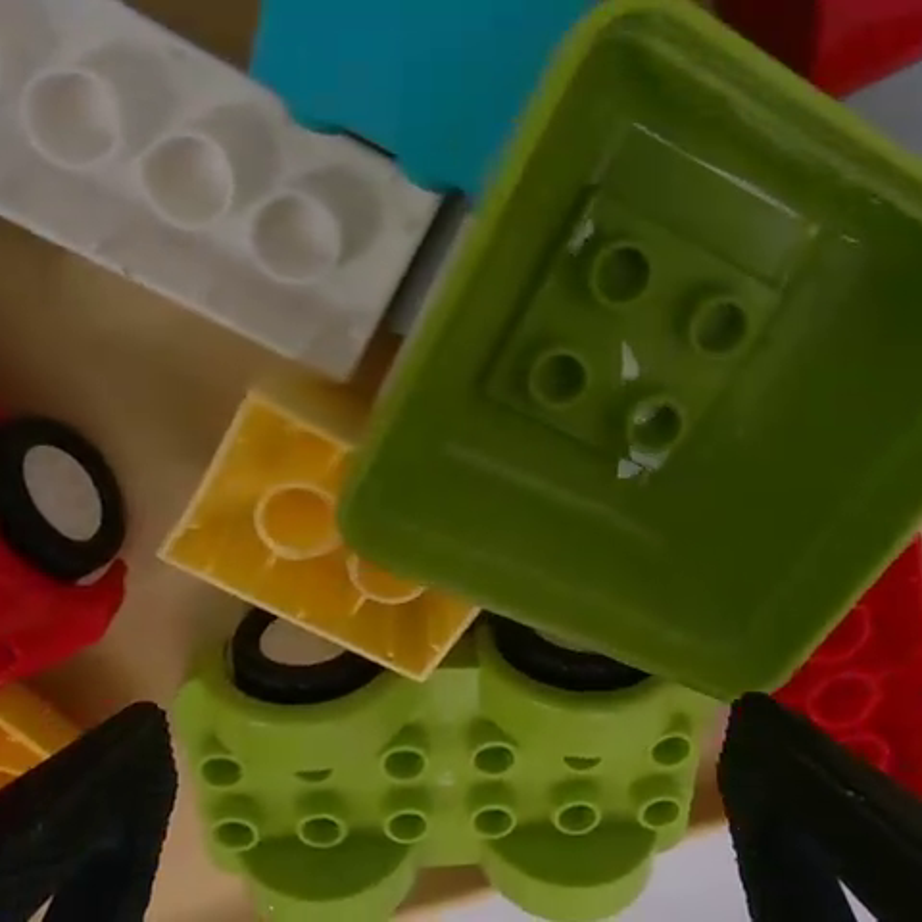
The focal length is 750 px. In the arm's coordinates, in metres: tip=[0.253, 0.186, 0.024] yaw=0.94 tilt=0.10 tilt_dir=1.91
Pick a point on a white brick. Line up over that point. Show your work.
White brick: at (133, 145)
Where the gripper would land: (439, 610)
Error right in the image ≈ -0.041 m
Error up in the image ≈ 0.072 m
Image right, in the arm's axes = (cos(yaw), sin(yaw)) = (cos(0.94), sin(0.94)) = (0.590, 0.808)
Image up, in the arm's axes = (-sin(yaw), cos(yaw)) = (-0.808, 0.590)
Move = error right × image right + error up × image up = -0.041 × (0.590, 0.808) + 0.072 × (-0.808, 0.590) = (-0.082, 0.009) m
Target = tip + move = (0.253, 0.186) + (-0.082, 0.009) = (0.171, 0.195) m
Distance to move = √((-0.082)² + 0.009²) = 0.082 m
Lined up already (within 0.02 m)? 0.082 ≥ 0.02, so no
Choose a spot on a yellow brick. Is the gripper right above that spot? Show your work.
Yellow brick: at (319, 540)
Where the gripper would land: (439, 610)
Error right in the image ≈ -0.018 m
Error up in the image ≈ 0.014 m
Image right, in the arm's axes = (cos(yaw), sin(yaw)) = (cos(0.94), sin(0.94)) = (0.590, 0.808)
Image up, in the arm's axes = (-sin(yaw), cos(yaw)) = (-0.808, 0.590)
Move = error right × image right + error up × image up = -0.018 × (0.590, 0.808) + 0.014 × (-0.808, 0.590) = (-0.022, -0.006) m
Target = tip + move = (0.253, 0.186) + (-0.022, -0.006) = (0.231, 0.180) m
Distance to move = √((-0.022)² + (-0.006)²) = 0.023 m
Lined up (within 0.02 m)? 0.023 ≥ 0.02, so no
